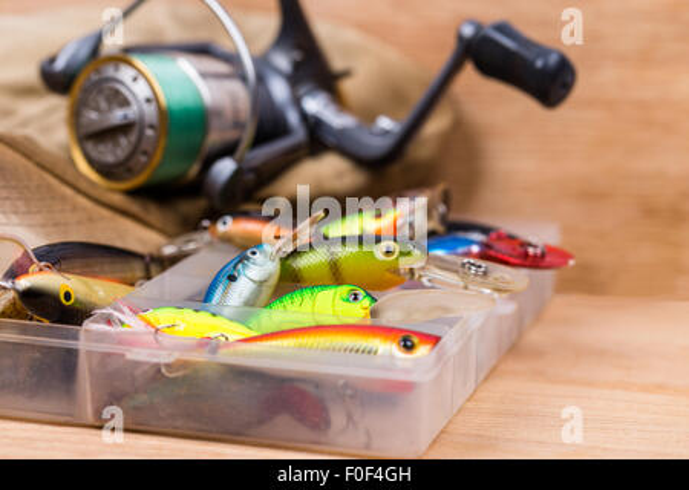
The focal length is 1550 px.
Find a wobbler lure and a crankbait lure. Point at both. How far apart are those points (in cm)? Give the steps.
Wobbler lure: pixel (397, 215), depth ≈ 60.1 cm
Crankbait lure: pixel (348, 340), depth ≈ 49.8 cm
Difference in the image plane ≈ 4.6 cm
Depth difference = 60.1 - 49.8 = 10.3 cm
Total distance = sqrt(difference in the image plane^2 + depth difference^2) = sqrt(4.6^2 + 10.3^2) = 11.3 cm
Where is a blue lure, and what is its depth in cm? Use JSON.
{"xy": [245, 279], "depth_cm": 54.4}
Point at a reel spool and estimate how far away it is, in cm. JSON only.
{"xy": [153, 117], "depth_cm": 62.9}
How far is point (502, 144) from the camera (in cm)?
76.0
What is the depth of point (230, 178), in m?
0.643
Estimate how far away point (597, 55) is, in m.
0.737
